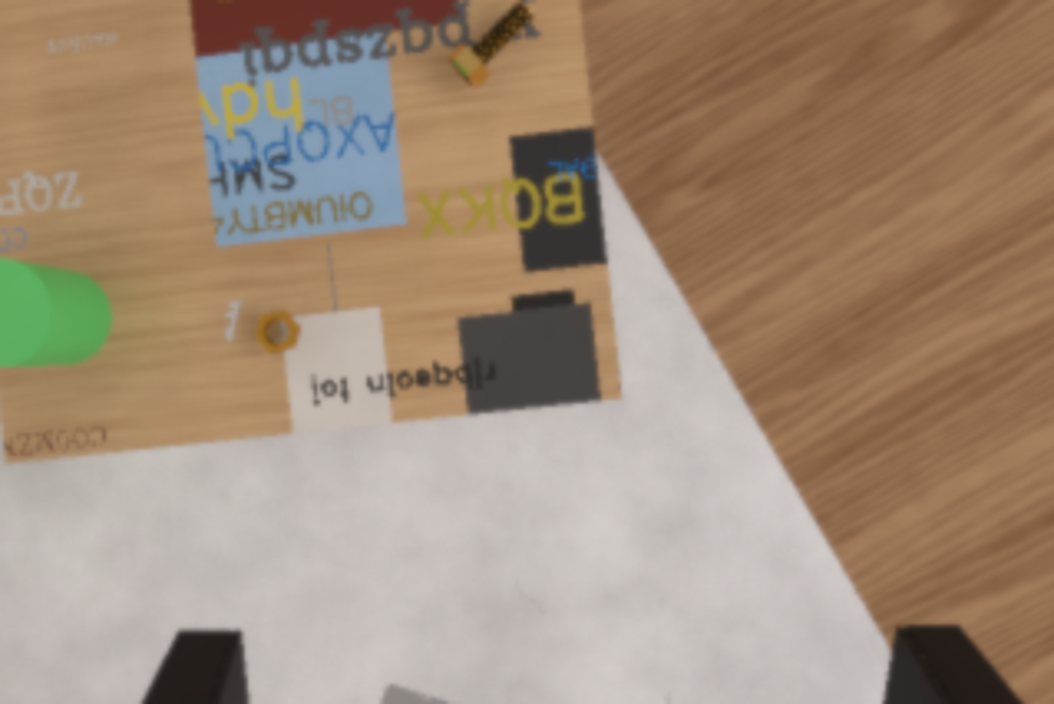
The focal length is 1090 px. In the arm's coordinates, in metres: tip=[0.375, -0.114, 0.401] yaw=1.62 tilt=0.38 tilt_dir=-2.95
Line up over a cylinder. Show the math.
Cylinder: at (28, 315)
Where the gripper would land: (543, 458)
Offset right in the image ≈ -0.193 m
Offset up in the image ≈ 0.062 m
Image right, in the arm's axes = (cos(yaw), sin(yaw)) = (cos(1.62), sin(1.62)) = (-0.049, 0.999)
Image up, in the arm's axes = (-sin(yaw), cos(yaw)) = (-0.999, -0.049)
Move = offset right × image right + offset up × image up = -0.193 × (-0.049, 0.999) + 0.062 × (-0.999, -0.049) = (-0.052, -0.196) m
New position = tip + move = (0.375, -0.114) + (-0.052, -0.196) = (0.323, -0.310) m
Length of the move = √((-0.052)² + (-0.196)²) = 0.203 m
Lined up before moving (within 0.02 m)? 0.203 ≥ 0.02, so no
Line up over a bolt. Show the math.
Bolt: at (490, 44)
Where the gripper would land: (543, 458)
Offset right in the image ≈ -0.020 m
Offset up in the image ≈ 0.169 m
Image right, in the arm's axes = (cos(yaw), sin(yaw)) = (cos(1.62), sin(1.62)) = (-0.049, 0.999)
Image up, in the arm's axes = (-sin(yaw), cos(yaw)) = (-0.999, -0.049)
Move = offset right × image right + offset up × image up = -0.020 × (-0.049, 0.999) + 0.169 × (-0.999, -0.049) = (-0.168, -0.028) m
New position = tip + move = (0.375, -0.114) + (-0.168, -0.028) = (0.207, -0.142) m
Length of the move = √((-0.168)² + (-0.028)²) = 0.170 m
Lined up before moving (within 0.02 m)? 0.170 ≥ 0.02, so no
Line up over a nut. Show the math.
Nut: at (292, 332)
Where the gripper would land: (543, 458)
Offset right in the image ≈ -0.103 m
Offset up in the image ≈ 0.054 m
Image right, in the arm's axes = (cos(yaw), sin(yaw)) = (cos(1.62), sin(1.62)) = (-0.049, 0.999)
Image up, in the arm's axes = (-sin(yaw), cos(yaw)) = (-0.999, -0.049)
Move = offset right × image right + offset up × image up = -0.103 × (-0.049, 0.999) + 0.054 × (-0.999, -0.049) = (-0.049, -0.106) m
New position = tip + move = (0.375, -0.114) + (-0.049, -0.106) = (0.326, -0.220) m
Length of the move = √((-0.049)² + (-0.106)²) = 0.117 m
Lined up before moving (within 0.02 m)? 0.117 ≥ 0.02, so no
